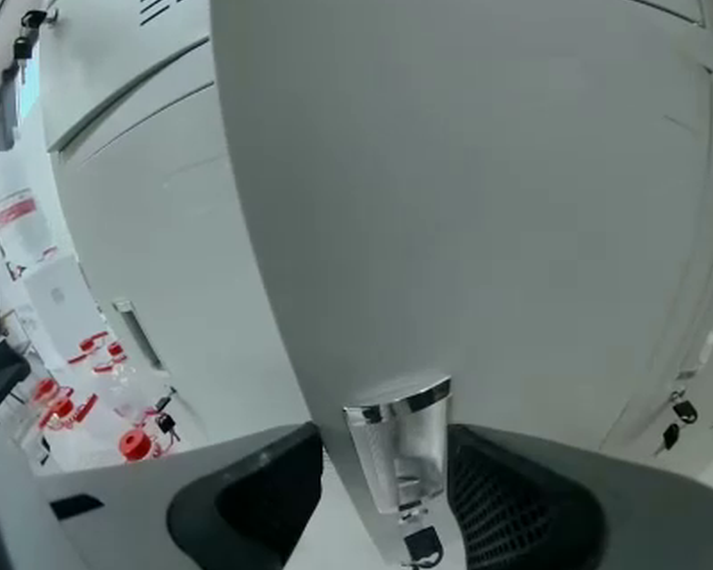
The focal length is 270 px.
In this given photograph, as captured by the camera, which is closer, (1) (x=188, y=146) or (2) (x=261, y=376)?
(1) (x=188, y=146)

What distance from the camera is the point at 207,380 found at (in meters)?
0.273

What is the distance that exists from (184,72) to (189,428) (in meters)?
0.430

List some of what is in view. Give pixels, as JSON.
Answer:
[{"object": "open door", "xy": [434, 152]}]

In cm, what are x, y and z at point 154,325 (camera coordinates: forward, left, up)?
(25.5, 21.8, -4.1)

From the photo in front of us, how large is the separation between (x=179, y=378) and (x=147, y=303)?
0.338 ft

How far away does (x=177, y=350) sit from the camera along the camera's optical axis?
0.263 meters

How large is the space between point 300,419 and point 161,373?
19.1cm

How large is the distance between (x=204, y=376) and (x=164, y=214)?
0.579 feet

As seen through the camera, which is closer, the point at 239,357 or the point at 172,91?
the point at 172,91

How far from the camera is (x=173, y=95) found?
15.0cm

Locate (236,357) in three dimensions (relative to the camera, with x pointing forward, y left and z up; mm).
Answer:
(244, 116, -68)

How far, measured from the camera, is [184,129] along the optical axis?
0.160 meters

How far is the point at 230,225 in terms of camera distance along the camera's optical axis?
7.30 inches

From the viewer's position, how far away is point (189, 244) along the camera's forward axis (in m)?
0.201

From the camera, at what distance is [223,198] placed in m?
0.178

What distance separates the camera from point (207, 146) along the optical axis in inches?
6.43
